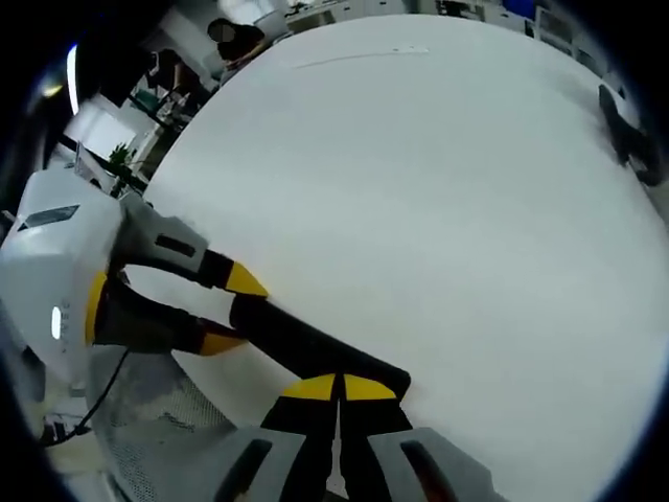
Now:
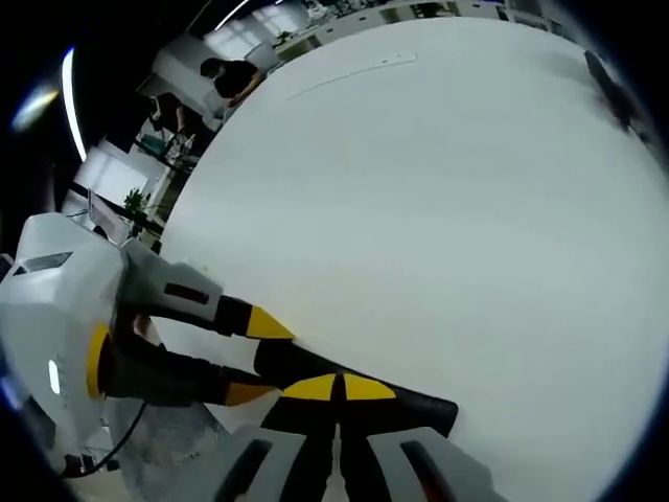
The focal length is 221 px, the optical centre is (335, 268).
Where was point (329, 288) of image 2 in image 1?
[308, 249]
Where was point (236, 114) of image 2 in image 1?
[235, 78]
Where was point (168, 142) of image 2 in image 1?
[162, 99]
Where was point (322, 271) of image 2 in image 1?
[303, 234]
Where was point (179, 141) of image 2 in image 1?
[172, 99]
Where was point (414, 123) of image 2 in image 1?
[409, 113]
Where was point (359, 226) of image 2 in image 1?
[342, 197]
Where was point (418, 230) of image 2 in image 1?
[396, 208]
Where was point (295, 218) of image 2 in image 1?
[283, 183]
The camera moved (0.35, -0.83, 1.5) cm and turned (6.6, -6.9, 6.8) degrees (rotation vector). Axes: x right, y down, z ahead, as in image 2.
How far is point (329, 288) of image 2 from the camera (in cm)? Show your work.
Match in image 1: (308, 249)
Lens distortion: small
Corrected for the turn = (308, 249) rotated by (-6.6, 6.9, -6.8) degrees = (334, 276)
Parallax in y = 276 - 288 = -12 px
Pixels from centre = 276 - 268 = 8 px
Depth = (focal length × move down - pixels from centre × move ahead) / parallax = (221 × (-0.83) - 8 × 1.5) / (-12) = (-183.43 - 12) / (-12) = -195.43 / (-12) = 16.3 cm
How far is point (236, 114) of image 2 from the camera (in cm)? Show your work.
Match in image 1: (235, 78)
Lens distortion: too large to triangulate
Depth ≈ 61.9 cm
